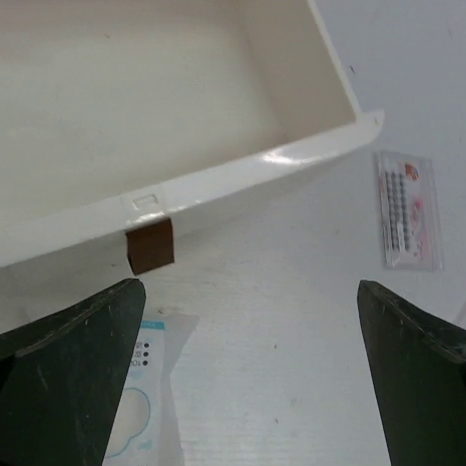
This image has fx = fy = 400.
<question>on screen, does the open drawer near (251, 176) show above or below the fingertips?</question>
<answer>Above</answer>
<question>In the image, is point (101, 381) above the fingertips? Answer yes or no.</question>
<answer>No</answer>
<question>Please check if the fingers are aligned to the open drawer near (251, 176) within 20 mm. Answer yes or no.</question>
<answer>Yes</answer>
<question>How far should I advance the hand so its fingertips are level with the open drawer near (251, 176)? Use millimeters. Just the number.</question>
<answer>53</answer>
